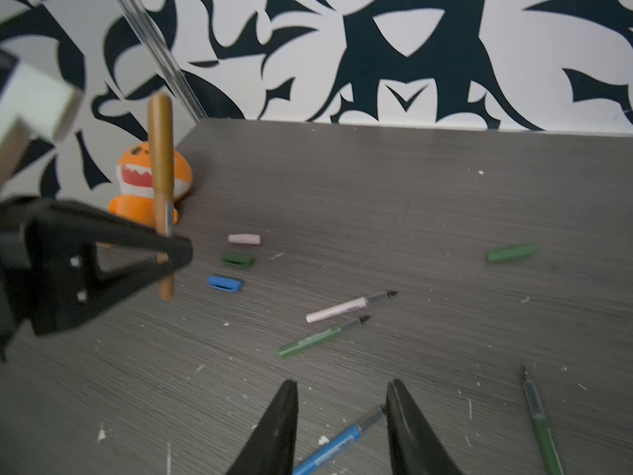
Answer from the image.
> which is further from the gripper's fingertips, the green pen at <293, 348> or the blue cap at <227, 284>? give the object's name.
blue cap
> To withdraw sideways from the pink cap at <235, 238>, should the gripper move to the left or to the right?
right
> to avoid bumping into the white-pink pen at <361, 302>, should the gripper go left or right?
left
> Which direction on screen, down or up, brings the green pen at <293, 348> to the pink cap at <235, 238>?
up
